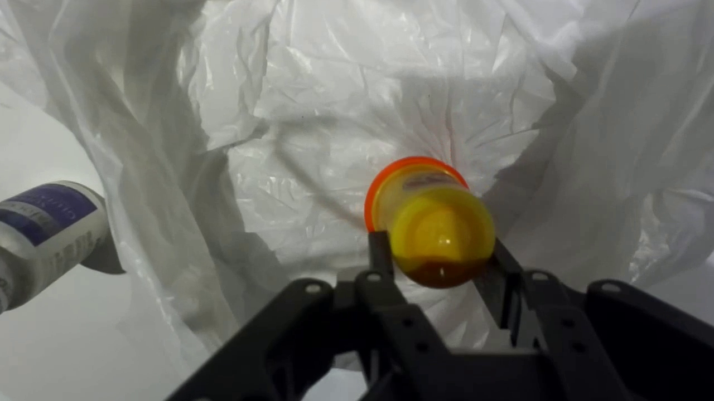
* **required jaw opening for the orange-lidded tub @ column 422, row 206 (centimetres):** 3.5
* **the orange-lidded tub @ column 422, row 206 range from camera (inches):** 5.6
